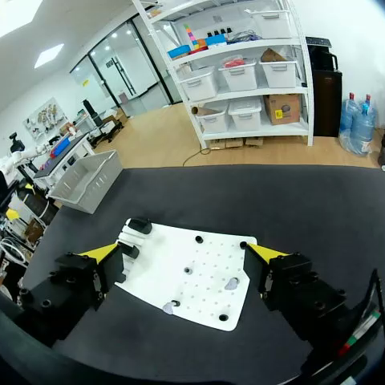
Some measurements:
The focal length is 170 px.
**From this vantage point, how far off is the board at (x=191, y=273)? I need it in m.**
0.261 metres

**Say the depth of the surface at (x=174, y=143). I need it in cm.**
217.2 centimetres

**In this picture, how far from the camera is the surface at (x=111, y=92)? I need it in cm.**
351.3 centimetres

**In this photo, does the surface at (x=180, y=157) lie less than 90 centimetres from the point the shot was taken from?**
no

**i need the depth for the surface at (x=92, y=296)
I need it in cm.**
6.1 centimetres

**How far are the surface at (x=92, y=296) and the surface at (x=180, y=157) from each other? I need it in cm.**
190.0 centimetres

